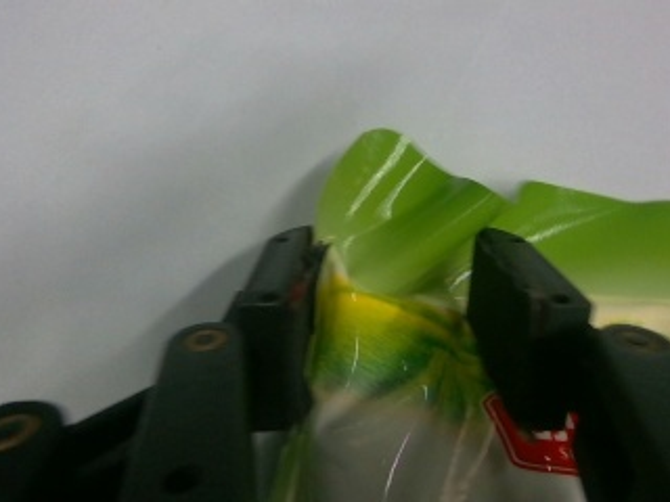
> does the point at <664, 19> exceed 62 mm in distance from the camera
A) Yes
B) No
A
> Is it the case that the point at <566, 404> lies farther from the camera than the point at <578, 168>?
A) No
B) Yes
A
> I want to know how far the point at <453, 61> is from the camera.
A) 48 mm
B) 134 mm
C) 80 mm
B
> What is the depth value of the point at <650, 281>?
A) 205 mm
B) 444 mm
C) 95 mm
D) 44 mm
C
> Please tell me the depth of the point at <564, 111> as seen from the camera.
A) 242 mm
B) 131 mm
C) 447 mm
B
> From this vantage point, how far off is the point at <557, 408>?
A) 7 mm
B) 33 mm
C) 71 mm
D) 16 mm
C
